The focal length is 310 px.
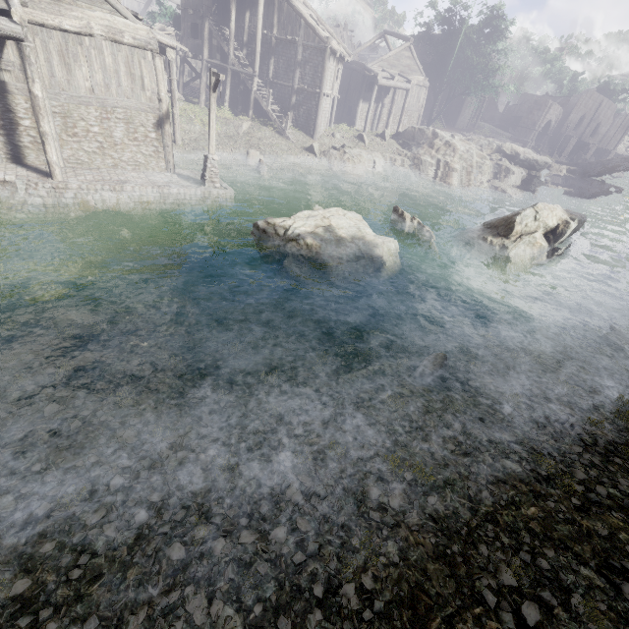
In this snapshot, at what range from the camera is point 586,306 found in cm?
1452

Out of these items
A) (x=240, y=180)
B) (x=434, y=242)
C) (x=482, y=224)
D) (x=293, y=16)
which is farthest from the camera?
(x=293, y=16)

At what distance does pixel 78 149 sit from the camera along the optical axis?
14.8 metres

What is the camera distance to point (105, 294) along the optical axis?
9.88m

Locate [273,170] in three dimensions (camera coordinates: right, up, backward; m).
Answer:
(-2.92, 10.30, -22.50)

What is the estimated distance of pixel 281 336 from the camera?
31.2 ft

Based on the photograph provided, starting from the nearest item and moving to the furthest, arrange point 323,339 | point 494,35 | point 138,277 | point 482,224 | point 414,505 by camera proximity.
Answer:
point 414,505, point 323,339, point 138,277, point 482,224, point 494,35

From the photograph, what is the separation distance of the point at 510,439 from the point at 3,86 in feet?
68.8

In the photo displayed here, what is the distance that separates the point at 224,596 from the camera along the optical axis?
4.11 m

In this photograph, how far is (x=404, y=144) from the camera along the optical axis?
3325cm

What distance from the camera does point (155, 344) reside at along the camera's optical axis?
8438 millimetres

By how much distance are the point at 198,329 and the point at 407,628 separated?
25.6 ft

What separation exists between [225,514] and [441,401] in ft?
17.9

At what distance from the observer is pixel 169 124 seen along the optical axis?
16.2 meters

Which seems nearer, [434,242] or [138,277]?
[138,277]

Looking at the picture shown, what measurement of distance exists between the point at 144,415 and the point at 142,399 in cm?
47

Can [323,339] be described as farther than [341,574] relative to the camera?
Yes

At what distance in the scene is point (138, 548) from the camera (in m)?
4.51

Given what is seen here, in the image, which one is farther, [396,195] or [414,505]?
[396,195]

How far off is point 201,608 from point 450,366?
25.8 feet

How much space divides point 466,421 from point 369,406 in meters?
2.20

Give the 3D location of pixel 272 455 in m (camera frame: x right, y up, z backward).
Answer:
(-0.80, -2.71, -6.04)

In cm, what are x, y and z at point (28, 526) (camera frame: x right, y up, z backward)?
(-422, -313, -465)
